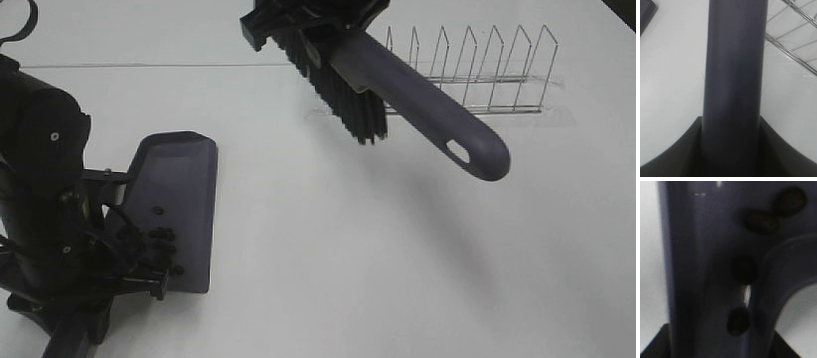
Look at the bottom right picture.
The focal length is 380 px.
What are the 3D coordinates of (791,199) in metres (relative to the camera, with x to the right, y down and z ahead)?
(0.019, -0.021, 0.117)

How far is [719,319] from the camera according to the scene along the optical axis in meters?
0.13

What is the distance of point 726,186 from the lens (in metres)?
0.12

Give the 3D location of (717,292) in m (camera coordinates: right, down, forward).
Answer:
(-0.004, 0.008, 0.131)

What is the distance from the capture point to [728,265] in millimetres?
128

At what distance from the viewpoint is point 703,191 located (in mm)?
117

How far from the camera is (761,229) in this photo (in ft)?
0.40

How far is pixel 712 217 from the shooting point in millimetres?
121

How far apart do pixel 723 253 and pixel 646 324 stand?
46 mm

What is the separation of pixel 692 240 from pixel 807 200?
38mm

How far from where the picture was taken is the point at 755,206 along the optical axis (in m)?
0.12

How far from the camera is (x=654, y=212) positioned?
12.5 cm

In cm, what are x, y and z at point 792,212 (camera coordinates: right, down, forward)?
(1.9, -1.8, 11.8)

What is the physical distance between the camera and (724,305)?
0.435 ft
